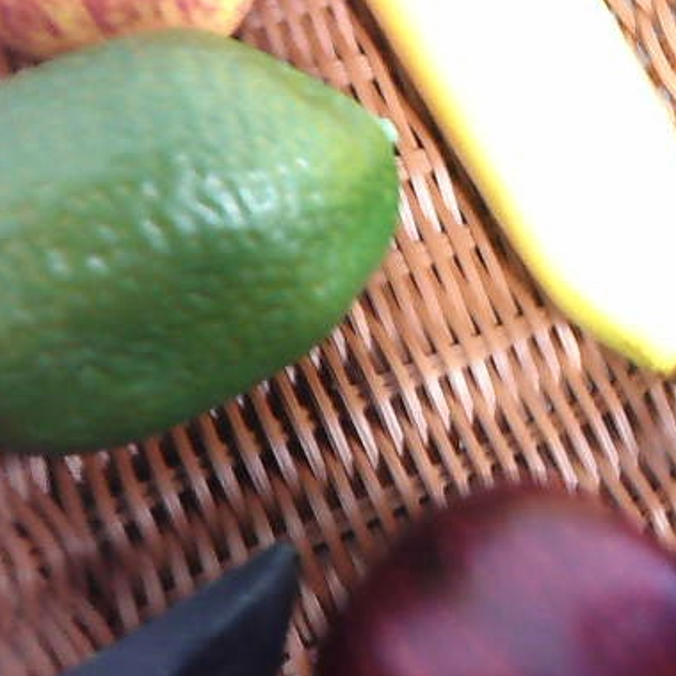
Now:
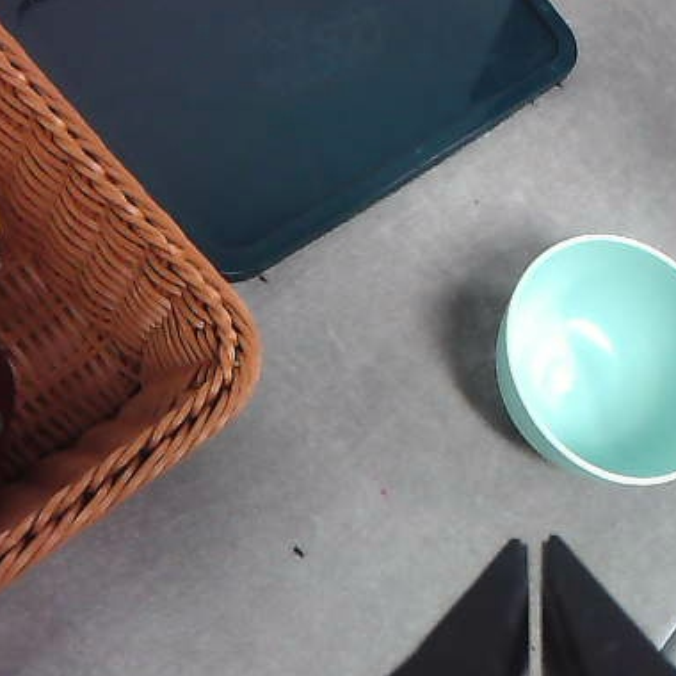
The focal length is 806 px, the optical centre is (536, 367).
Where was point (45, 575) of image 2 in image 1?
out of view
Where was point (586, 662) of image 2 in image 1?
on the gripper
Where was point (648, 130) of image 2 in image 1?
out of view
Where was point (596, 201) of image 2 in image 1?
out of view
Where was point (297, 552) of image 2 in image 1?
out of view
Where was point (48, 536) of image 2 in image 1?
out of view
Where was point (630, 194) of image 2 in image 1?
out of view
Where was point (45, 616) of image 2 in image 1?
out of view
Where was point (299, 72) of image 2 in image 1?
out of view
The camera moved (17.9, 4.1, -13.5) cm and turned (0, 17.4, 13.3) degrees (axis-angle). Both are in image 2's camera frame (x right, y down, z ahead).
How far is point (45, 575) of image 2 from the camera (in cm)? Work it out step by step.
In image 1: out of view, so can't triangulate
Depth by eye ~ 29.8 cm
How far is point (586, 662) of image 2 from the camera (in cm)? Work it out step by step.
In image 1: it moves with the camera, so can't triangulate
Depth by eye ~ 8.5 cm
